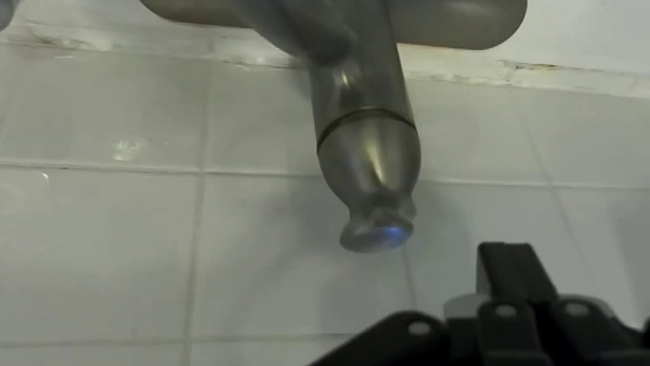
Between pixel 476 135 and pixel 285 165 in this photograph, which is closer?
pixel 285 165

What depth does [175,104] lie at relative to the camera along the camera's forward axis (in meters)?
0.407

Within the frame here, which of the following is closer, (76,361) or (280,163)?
(76,361)

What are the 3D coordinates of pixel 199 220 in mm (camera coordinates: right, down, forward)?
(-66, 21, 343)

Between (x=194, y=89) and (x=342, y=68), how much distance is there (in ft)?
0.499

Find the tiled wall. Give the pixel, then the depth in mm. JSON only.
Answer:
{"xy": [83, 239], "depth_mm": 325}

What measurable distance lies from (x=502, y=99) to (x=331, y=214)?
0.187m

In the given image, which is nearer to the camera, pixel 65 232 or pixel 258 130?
pixel 65 232

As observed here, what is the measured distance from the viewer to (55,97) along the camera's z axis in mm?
396

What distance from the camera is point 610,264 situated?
0.357m

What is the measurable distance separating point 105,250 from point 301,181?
0.372 ft

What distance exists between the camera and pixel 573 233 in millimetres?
372

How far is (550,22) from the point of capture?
44.1 centimetres

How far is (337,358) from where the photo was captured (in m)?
0.109

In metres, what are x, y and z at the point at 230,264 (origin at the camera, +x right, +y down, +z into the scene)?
(-0.048, 0.042, 0.326)

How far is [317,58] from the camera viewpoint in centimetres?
28.9

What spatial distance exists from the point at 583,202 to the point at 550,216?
0.104 ft

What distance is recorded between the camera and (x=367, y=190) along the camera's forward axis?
0.275 m
